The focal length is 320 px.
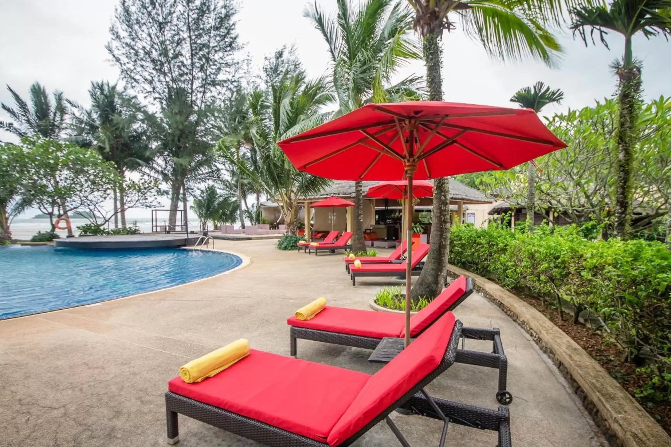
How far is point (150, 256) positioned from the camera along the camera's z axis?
16.5 meters

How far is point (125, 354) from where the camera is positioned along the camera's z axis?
155 inches

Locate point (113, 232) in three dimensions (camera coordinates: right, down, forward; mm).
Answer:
(-15934, 757, 24060)

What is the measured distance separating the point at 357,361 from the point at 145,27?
35.6 meters

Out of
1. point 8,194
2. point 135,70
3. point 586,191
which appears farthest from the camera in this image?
point 135,70

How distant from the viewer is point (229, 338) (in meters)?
4.37

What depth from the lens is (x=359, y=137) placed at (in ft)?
11.0

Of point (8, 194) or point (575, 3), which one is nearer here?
point (575, 3)

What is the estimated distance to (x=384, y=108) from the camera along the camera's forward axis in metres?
2.13

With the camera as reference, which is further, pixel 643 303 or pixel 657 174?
pixel 657 174

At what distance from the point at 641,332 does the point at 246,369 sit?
3.28 meters

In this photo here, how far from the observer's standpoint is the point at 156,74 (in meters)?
30.2

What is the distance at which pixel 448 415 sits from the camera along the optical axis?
200 centimetres

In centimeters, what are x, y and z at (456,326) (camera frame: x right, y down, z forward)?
(82, 70, 208)

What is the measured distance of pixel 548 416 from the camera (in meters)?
2.48

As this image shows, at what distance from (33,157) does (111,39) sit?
15.3m

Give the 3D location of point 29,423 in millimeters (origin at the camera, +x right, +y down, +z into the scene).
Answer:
(-2412, 1597, 2625)

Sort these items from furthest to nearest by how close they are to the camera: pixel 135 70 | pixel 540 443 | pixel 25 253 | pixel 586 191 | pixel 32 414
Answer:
pixel 135 70
pixel 25 253
pixel 586 191
pixel 32 414
pixel 540 443

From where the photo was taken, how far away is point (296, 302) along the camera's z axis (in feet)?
20.1

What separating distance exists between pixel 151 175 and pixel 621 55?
32627 mm

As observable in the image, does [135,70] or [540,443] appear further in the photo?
[135,70]

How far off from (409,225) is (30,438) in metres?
3.46

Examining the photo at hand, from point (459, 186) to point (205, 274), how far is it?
13.1 metres
